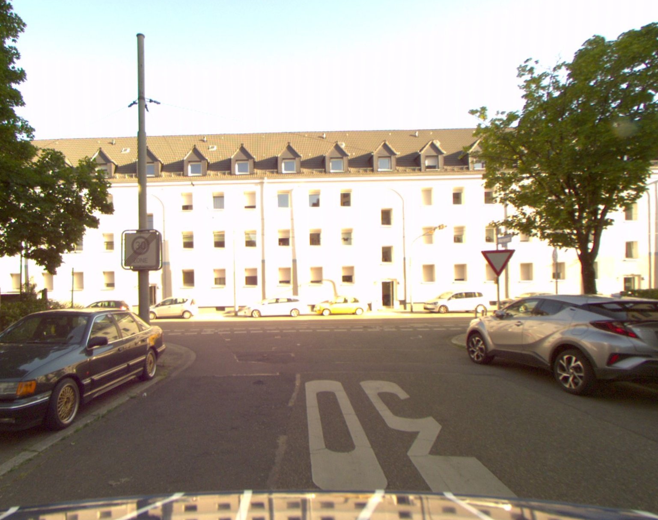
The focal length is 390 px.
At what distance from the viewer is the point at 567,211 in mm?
15922

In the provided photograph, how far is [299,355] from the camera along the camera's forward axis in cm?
1053

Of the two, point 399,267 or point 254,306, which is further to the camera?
point 399,267

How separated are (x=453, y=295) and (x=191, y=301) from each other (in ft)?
61.2

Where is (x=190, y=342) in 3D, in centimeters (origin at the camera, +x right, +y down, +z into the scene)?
(-498, 293, 1306)

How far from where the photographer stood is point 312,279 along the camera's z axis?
3193 centimetres

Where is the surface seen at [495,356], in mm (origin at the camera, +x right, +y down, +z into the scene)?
(3181, 1960, 8506)

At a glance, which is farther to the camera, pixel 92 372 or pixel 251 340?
pixel 251 340

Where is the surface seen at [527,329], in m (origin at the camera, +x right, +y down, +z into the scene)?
(3.38, 1.26, 7.69)

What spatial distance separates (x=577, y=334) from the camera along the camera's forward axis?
6724 mm

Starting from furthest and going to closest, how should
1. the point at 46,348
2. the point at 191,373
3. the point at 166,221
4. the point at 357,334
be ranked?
1. the point at 166,221
2. the point at 357,334
3. the point at 191,373
4. the point at 46,348

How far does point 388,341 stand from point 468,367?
4.22 m

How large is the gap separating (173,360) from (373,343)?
6.49 meters

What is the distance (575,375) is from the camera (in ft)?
21.5

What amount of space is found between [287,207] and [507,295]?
1954 centimetres

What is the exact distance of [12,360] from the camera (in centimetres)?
416

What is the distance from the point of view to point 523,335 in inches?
307

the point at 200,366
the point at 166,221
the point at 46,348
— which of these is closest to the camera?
the point at 46,348

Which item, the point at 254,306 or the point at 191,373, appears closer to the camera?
the point at 191,373

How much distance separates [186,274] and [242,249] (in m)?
5.04

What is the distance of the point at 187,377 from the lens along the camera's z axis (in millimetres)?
7576

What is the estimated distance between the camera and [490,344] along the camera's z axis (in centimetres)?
874

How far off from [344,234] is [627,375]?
27.2m
